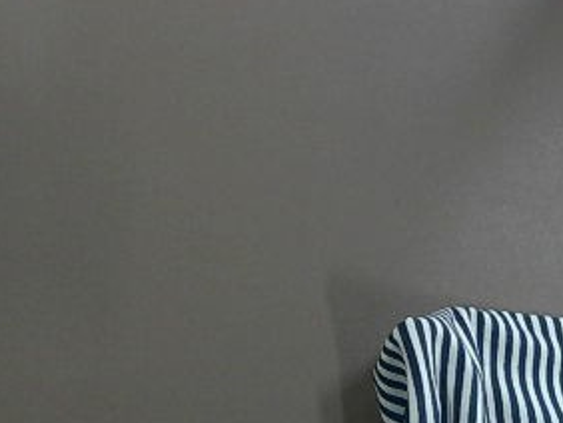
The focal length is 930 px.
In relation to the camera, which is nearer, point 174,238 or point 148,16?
point 174,238

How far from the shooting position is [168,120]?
389 mm

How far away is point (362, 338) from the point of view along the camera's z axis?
1.213 ft

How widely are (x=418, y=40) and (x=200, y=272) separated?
148 mm

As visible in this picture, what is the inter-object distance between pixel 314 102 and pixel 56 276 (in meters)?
0.130

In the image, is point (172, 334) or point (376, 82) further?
point (376, 82)

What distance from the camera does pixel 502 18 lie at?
17.01 inches

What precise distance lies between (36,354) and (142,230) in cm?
6.1

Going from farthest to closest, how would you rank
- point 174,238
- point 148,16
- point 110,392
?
point 148,16
point 174,238
point 110,392

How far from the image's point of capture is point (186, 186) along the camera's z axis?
1.248ft

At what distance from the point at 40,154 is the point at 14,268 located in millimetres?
48

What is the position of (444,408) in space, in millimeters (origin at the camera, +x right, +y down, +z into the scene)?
(61, 74, 345)

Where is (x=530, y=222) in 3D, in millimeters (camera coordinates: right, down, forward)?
(108, 5, 398)

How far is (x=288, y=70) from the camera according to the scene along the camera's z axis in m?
0.406

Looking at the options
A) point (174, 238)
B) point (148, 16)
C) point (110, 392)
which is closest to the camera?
point (110, 392)

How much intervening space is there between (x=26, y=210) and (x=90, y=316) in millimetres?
49

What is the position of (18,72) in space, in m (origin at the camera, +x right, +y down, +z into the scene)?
(-0.107, -0.057, 0.387)

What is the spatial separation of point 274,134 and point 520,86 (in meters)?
0.118

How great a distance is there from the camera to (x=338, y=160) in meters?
0.394

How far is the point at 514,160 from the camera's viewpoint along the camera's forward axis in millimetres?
407

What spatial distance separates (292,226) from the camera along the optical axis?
0.381 m

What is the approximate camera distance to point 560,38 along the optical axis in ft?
1.421

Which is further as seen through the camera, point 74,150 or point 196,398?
point 74,150
